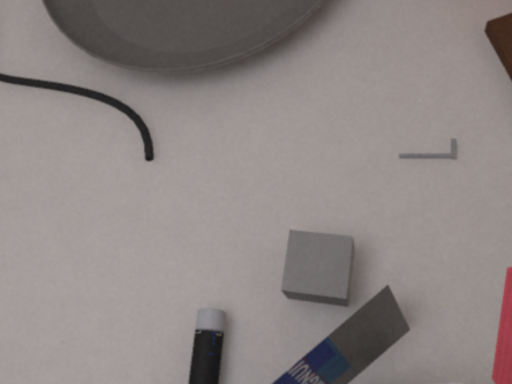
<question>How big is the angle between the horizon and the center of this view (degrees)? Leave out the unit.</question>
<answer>67</answer>
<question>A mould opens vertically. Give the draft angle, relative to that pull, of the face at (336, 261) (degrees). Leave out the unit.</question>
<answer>90</answer>
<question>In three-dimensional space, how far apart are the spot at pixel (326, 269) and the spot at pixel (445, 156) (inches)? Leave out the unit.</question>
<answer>4.3</answer>
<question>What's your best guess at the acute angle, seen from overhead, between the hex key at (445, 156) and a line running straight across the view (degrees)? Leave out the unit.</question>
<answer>5</answer>
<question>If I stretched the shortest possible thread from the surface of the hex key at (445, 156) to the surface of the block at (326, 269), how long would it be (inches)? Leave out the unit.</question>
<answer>2.6</answer>
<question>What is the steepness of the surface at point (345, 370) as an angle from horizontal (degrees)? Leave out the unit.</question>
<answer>72</answer>
